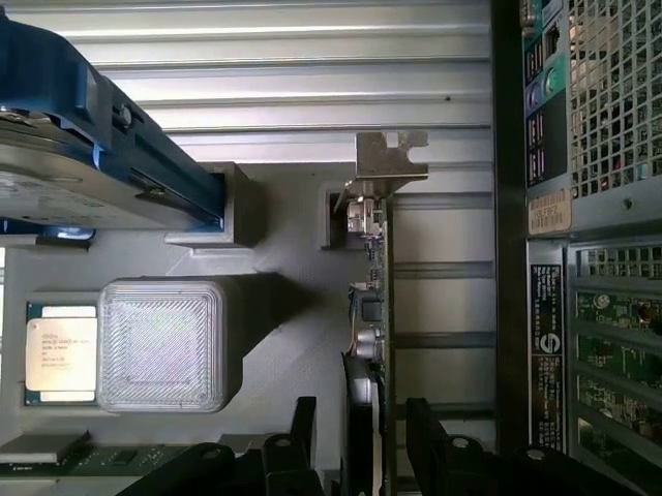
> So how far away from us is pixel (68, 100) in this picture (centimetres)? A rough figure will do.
8 cm
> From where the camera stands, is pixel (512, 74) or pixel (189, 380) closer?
pixel (189, 380)
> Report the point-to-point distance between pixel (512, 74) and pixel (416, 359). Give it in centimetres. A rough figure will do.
16 cm
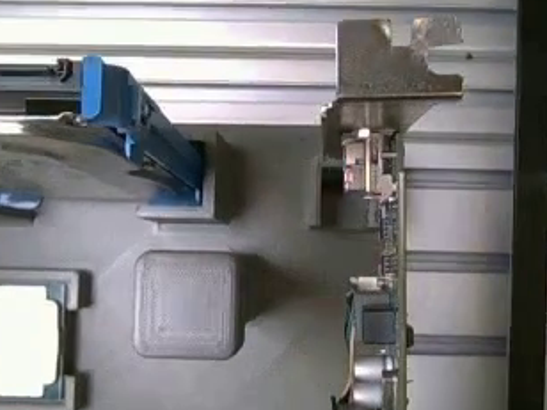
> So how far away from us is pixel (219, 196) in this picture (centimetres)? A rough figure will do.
30 cm
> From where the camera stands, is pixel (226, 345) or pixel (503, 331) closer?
pixel (226, 345)
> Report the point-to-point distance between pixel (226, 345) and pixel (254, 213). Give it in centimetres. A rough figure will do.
15 cm
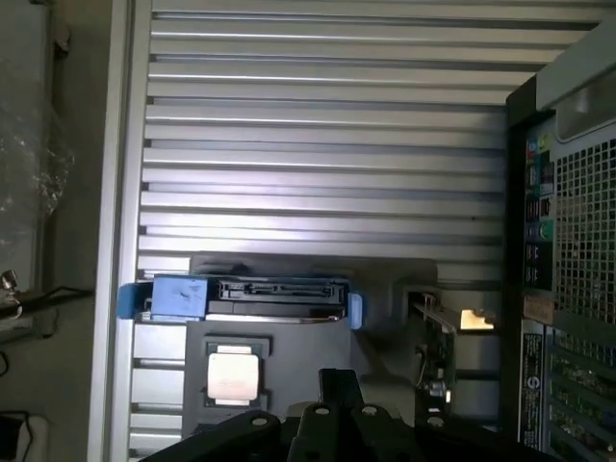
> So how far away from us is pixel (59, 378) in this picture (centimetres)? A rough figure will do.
122 cm
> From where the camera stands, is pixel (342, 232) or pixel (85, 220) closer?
pixel (342, 232)
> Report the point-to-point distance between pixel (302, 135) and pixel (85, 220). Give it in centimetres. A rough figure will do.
114 cm
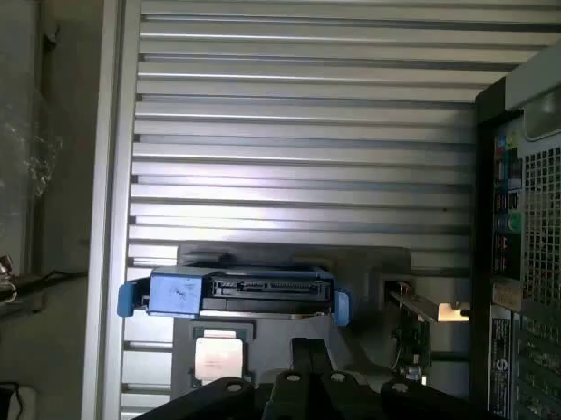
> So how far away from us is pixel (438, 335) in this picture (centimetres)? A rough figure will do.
33 cm
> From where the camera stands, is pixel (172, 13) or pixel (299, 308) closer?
pixel (299, 308)
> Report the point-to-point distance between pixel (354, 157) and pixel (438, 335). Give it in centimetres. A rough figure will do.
19 cm
